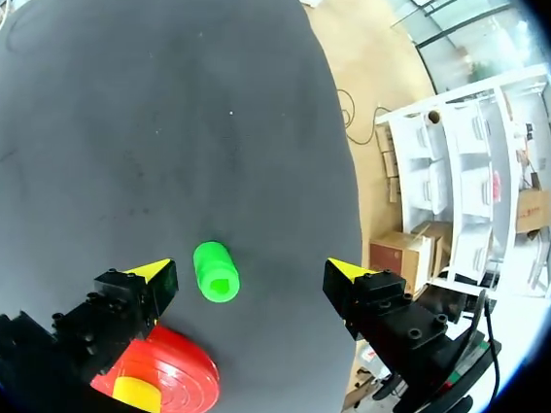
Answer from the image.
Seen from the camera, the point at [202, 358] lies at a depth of 5.8 inches.
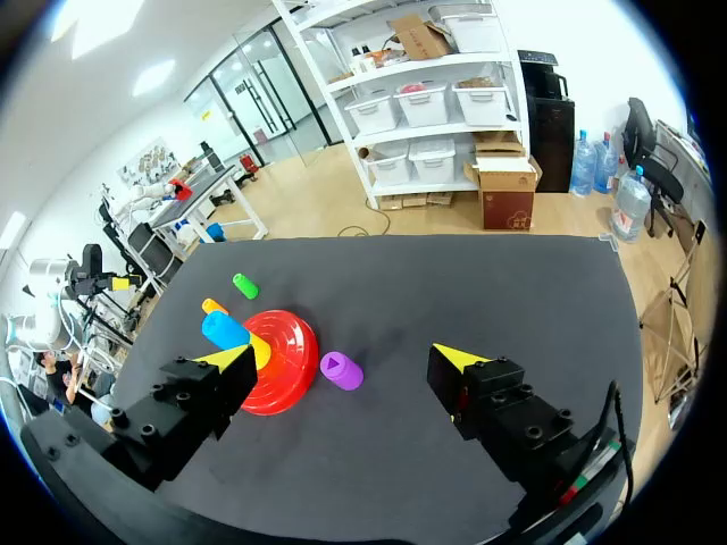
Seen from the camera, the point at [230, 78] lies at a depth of 124.8 inches.
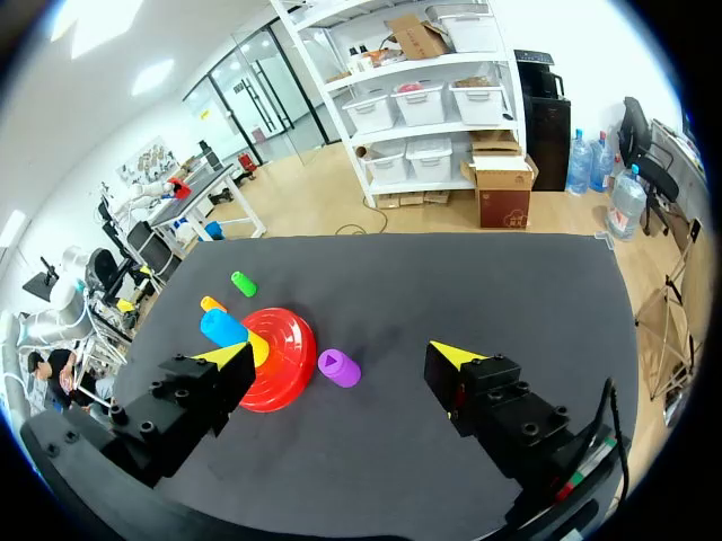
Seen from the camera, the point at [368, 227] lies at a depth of 67.6 inches.
